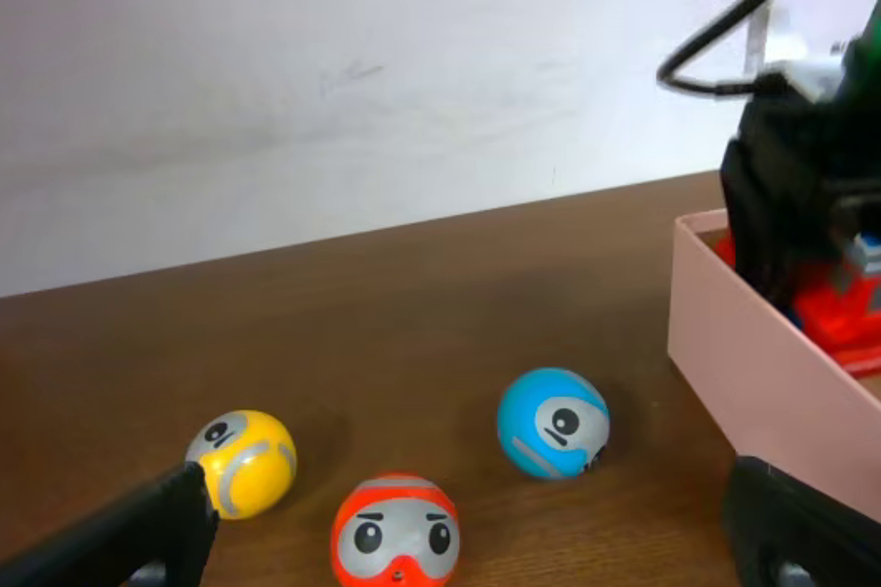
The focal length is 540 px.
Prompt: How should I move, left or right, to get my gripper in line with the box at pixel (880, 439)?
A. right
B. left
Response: A

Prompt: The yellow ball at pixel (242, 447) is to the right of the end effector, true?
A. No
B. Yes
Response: A

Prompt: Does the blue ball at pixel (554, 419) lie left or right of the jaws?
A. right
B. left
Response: A

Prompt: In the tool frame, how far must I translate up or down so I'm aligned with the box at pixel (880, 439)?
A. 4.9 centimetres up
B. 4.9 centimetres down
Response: B

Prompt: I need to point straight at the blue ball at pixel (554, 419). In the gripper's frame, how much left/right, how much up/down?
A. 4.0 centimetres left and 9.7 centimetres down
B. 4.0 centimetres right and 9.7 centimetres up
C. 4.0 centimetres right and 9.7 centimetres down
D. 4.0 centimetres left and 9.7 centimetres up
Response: C

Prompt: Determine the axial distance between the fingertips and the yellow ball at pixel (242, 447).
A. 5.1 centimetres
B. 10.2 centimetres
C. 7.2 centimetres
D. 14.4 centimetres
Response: D

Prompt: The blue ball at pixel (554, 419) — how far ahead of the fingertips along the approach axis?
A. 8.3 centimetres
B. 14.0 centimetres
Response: B

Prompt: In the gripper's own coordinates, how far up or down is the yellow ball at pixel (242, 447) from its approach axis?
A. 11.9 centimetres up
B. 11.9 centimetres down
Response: B

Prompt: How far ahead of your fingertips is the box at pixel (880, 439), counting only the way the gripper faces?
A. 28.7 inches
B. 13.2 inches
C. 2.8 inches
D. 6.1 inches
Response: C

